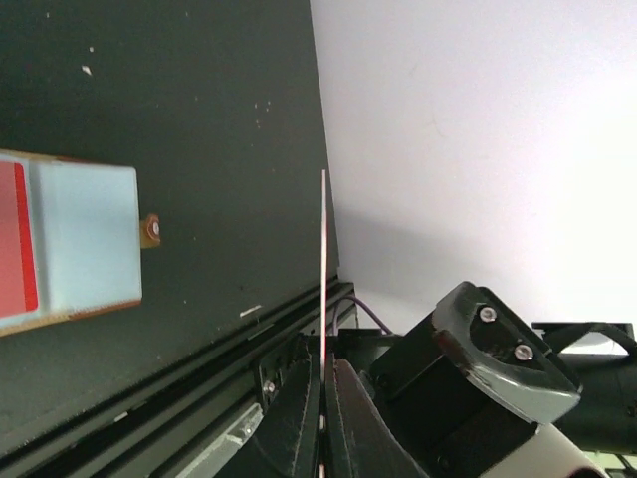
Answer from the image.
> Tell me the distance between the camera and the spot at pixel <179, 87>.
about 14.4 inches
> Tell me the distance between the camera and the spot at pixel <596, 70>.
about 24.5 inches
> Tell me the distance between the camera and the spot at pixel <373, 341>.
about 17.8 inches
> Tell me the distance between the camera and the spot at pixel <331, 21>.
about 30.5 inches
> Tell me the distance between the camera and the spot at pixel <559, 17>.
about 25.1 inches
